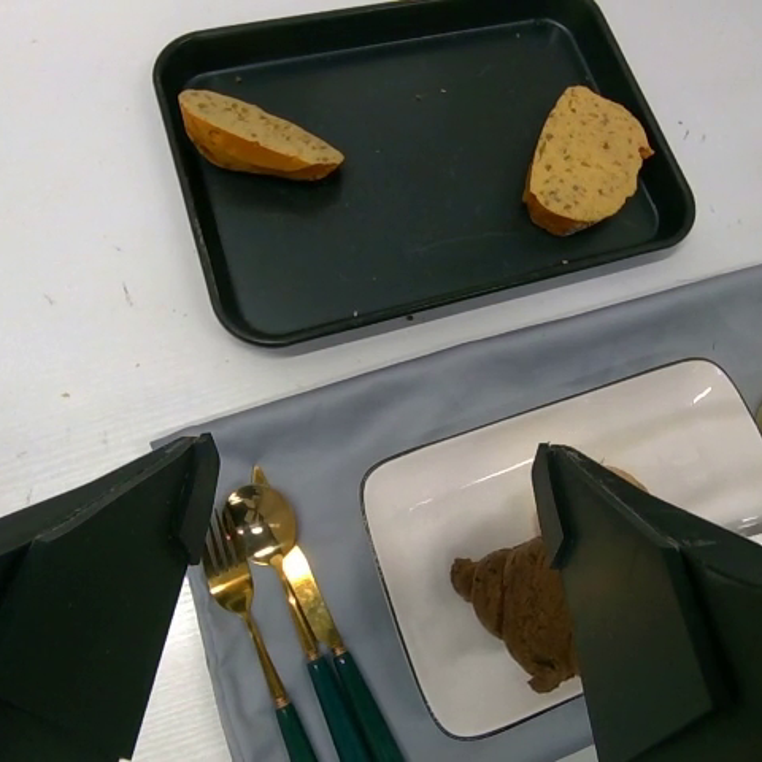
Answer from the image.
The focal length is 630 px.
Estimate the physical length of the slice at pixel (235, 135) from the picture. Answer in meters.
Answer:
0.097 m
Compare the depth of the slice at pixel (235, 135) and the black tray. Which is farther?
Answer:
the black tray
i need the depth for the white plate
Answer in meters.
Answer:
0.389 m
